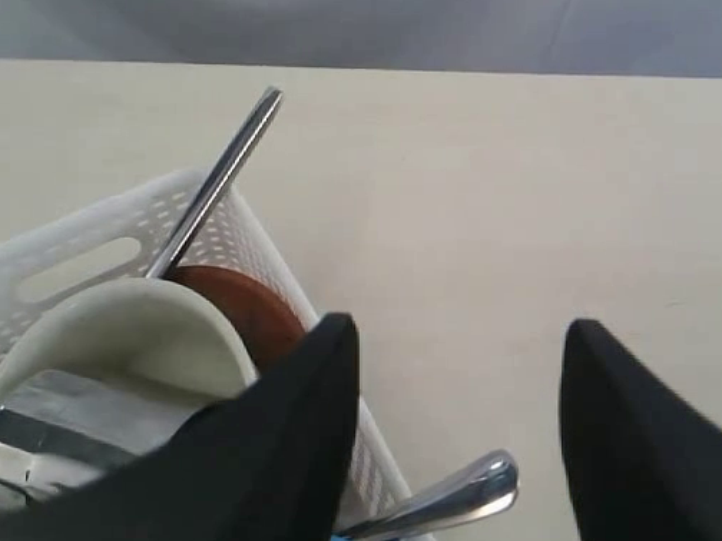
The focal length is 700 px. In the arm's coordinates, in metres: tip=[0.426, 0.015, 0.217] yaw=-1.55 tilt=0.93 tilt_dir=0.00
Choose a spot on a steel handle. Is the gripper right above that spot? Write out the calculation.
Steel handle: pixel (446, 497)
Spot straight below the gripper: (430, 507)
Gap right in the picture ≈ 0.005 m
Gap up in the picture ≈ 0.003 m
Picture right, in the arm's axes = (cos(yaw), sin(yaw)) = (cos(-1.55), sin(-1.55)) = (0.021, -1.000)
Picture up, in the arm's axes = (-sin(yaw), cos(yaw)) = (1.000, 0.021)
Move = gap right * picture right + gap up * picture up = 0.005 * (0.021, -1.000) + 0.003 * (1.000, 0.021) = (0.003, -0.005) m
New position = tip + move = (0.426, 0.015) + (0.003, -0.005) = (0.429, 0.010) m
Distance to move = sqrt(0.003^2 + (-0.005)^2) = 0.006 m
Lined up (within 0.02 m)? 0.006 < 0.02, so yes
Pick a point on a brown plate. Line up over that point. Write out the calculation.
Brown plate: pixel (245, 302)
Spot straight below the gripper: (430, 507)
Gap right in the picture ≈ -0.081 m
Gap up in the picture ≈ 0.090 m
Picture right, in the arm's axes = (cos(yaw), sin(yaw)) = (cos(-1.55), sin(-1.55)) = (0.021, -1.000)
Picture up, in the arm's axes = (-sin(yaw), cos(yaw)) = (1.000, 0.021)
Move = gap right * picture right + gap up * picture up = -0.081 * (0.021, -1.000) + 0.090 * (1.000, 0.021) = (0.088, 0.083) m
New position = tip + move = (0.426, 0.015) + (0.088, 0.083) = (0.514, 0.098) m
Distance to move = sqrt(0.088^2 + 0.083^2) = 0.121 m
Lined up before moving (within 0.02 m)? 0.121 >= 0.02, so no
